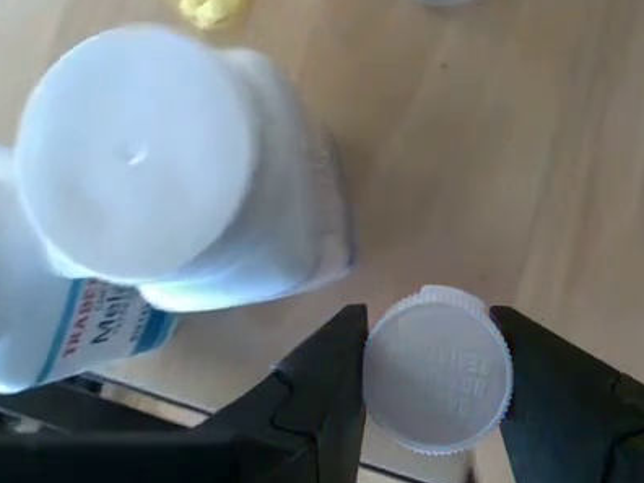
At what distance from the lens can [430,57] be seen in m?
0.16

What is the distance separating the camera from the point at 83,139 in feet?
0.28

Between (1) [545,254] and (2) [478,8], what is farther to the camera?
(1) [545,254]

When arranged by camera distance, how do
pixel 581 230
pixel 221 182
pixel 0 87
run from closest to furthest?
pixel 221 182
pixel 0 87
pixel 581 230

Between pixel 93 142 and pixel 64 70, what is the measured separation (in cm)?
1.2

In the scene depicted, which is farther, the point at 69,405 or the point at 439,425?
the point at 69,405

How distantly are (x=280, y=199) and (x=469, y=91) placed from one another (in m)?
0.09

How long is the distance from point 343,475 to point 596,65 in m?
0.29

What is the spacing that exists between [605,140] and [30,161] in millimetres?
285

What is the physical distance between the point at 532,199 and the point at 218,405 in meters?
0.11

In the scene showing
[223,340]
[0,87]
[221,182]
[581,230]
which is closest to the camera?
[221,182]

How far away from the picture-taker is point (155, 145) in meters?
0.08

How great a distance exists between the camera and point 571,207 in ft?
0.93

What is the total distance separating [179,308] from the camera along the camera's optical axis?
107 mm

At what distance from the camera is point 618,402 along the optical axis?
62 millimetres

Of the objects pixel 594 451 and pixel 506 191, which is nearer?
pixel 594 451

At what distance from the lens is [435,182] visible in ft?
0.51

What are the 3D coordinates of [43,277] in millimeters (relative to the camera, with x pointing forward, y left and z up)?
(109, 54, -7)

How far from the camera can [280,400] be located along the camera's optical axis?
6.7cm

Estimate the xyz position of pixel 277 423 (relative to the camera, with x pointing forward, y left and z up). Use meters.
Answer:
(0.061, 0.005, -0.021)

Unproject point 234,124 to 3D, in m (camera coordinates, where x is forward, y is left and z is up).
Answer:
(0.080, 0.013, 0.017)

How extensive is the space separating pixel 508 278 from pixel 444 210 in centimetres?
2.7

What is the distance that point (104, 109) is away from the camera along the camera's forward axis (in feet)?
0.27
